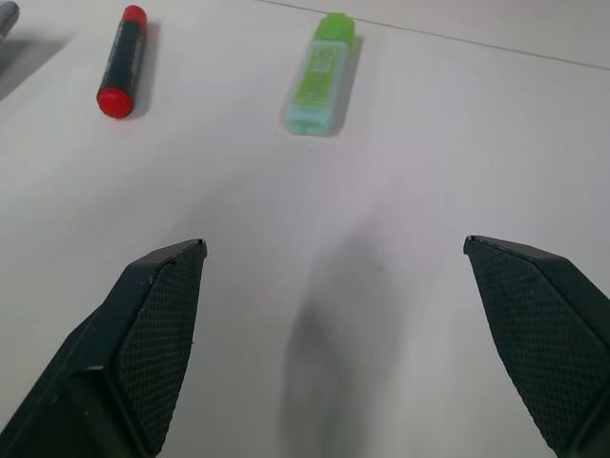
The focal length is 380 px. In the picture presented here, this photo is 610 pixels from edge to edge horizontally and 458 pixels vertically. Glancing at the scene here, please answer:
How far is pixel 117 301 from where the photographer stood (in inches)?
2.55

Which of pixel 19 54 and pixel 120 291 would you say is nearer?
pixel 120 291

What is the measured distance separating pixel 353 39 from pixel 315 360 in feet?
0.696

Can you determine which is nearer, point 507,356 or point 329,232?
point 507,356

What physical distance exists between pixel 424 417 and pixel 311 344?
42 mm

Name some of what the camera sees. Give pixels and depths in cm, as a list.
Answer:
- marker [122, 62]: 23.3 cm

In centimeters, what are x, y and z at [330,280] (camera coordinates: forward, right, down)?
(14.7, 1.2, 2.0)

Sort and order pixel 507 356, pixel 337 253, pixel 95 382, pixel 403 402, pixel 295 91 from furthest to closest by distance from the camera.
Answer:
pixel 295 91
pixel 337 253
pixel 403 402
pixel 507 356
pixel 95 382

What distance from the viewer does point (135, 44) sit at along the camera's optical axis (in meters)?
0.250

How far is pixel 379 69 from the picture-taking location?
237 mm

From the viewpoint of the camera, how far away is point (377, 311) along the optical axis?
138mm

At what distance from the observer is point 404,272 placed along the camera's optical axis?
147 millimetres

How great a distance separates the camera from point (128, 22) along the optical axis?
10.23 inches

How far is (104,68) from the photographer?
25.6 cm

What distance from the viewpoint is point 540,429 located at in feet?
0.232

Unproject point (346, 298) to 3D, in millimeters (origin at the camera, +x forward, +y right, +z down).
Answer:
(142, 17, 26)

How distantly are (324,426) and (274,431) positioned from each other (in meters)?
0.016

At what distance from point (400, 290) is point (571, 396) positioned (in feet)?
0.261
